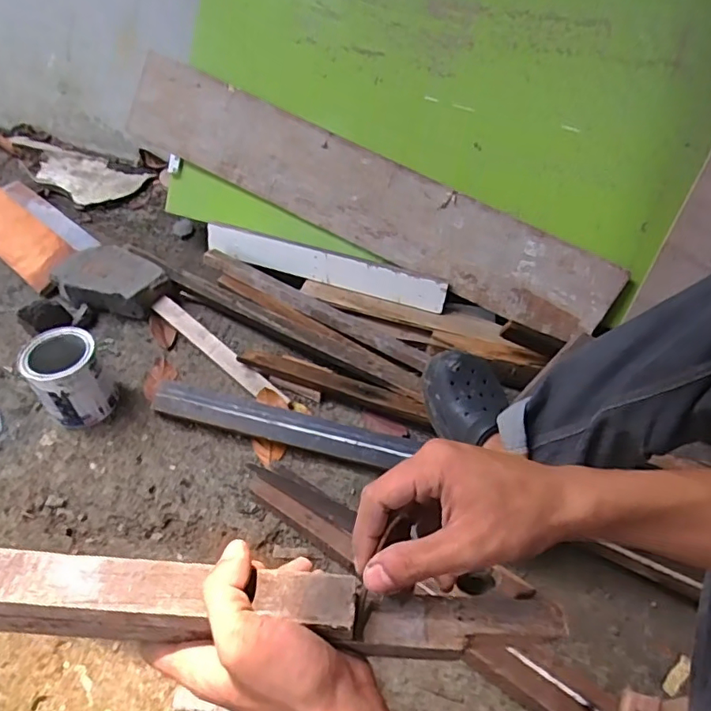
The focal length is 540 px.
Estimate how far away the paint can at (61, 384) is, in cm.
87.1
